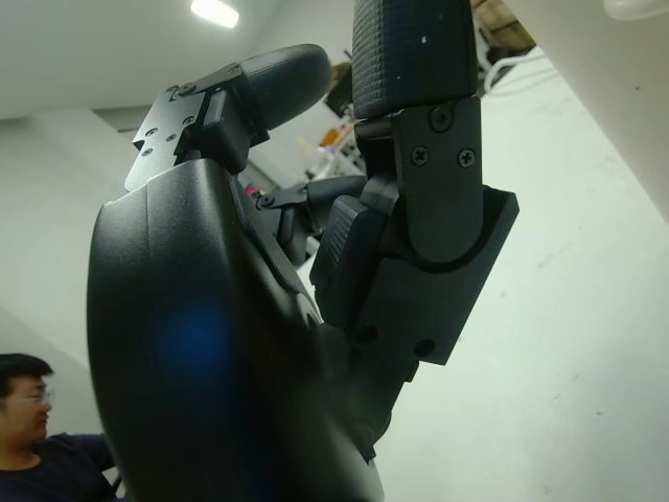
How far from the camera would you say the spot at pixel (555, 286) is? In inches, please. 7.3 inches.
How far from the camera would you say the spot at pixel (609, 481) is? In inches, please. 4.4 inches.
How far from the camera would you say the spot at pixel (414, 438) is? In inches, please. 7.8 inches.
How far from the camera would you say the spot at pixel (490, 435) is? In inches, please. 6.3 inches.
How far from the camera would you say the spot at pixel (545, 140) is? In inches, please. 11.9 inches.
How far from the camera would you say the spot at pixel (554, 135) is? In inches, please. 11.5 inches.
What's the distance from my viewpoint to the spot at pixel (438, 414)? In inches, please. 7.6 inches.
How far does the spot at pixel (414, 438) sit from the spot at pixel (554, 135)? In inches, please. 11.6 inches.
